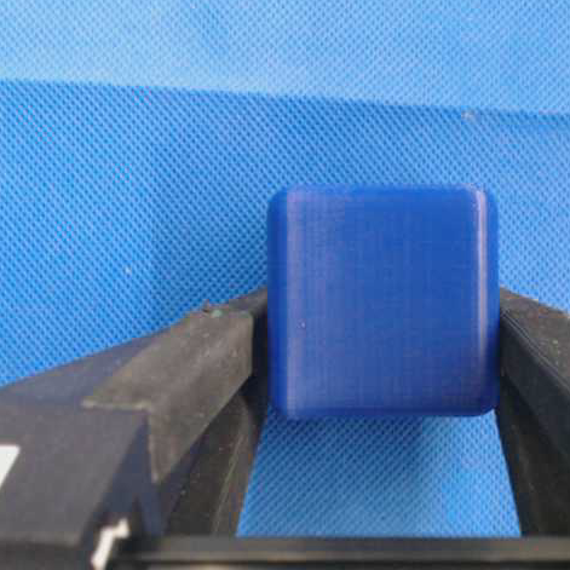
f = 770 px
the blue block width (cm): 4
